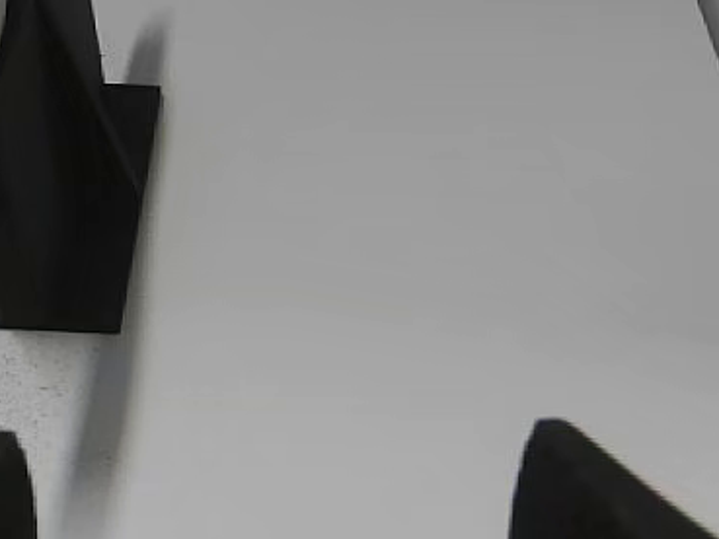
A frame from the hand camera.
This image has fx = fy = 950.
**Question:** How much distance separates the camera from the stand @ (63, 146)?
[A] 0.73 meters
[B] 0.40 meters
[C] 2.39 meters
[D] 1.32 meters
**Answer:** [B]

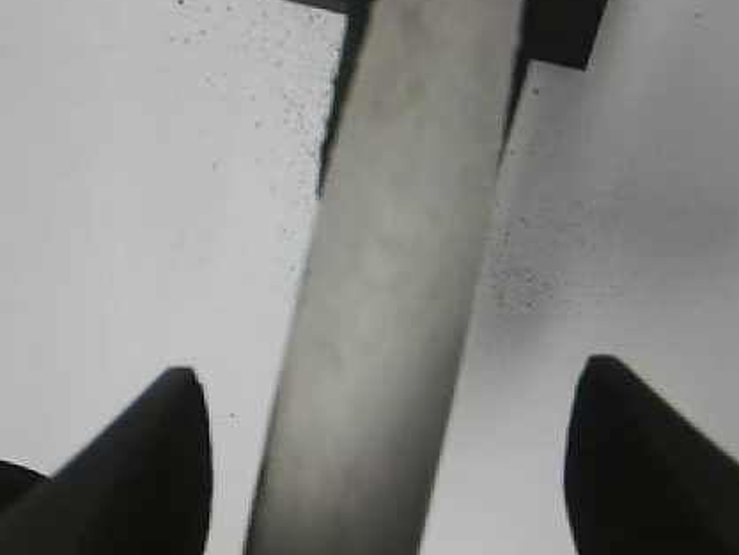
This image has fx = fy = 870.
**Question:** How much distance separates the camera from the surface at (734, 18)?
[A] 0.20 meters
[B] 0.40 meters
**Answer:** [A]

